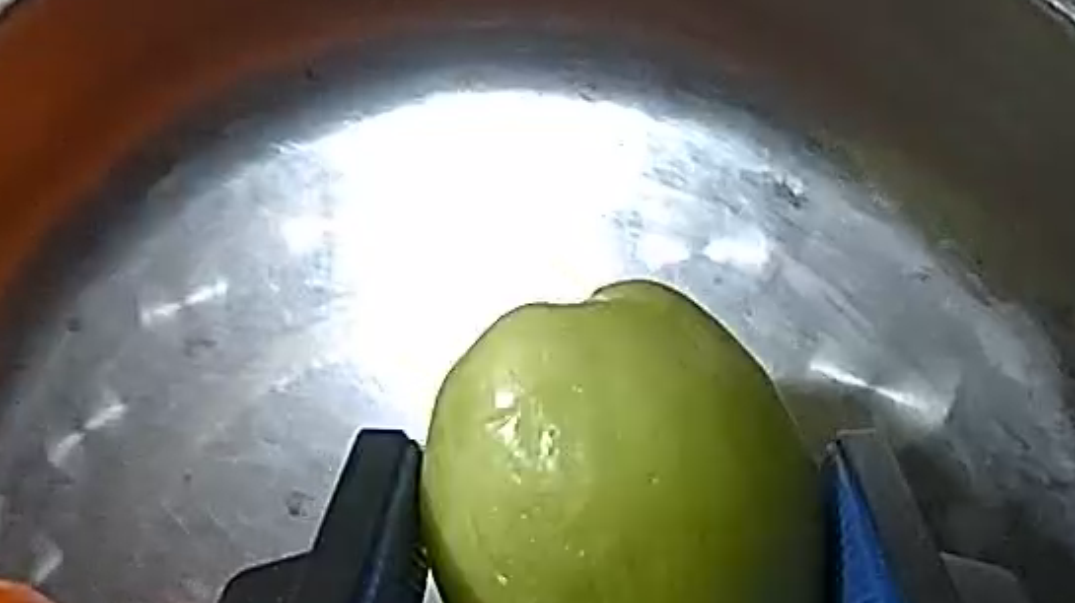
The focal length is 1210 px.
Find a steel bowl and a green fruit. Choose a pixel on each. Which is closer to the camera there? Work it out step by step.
Steel bowl: pixel (379, 67), depth ≈ 16.6 cm
Green fruit: pixel (620, 511), depth ≈ 10.3 cm
Compare the depths: 10.3 < 16.6
Closer: green fruit
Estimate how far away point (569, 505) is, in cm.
10.4
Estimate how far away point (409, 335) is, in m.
0.159
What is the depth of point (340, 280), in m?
0.164
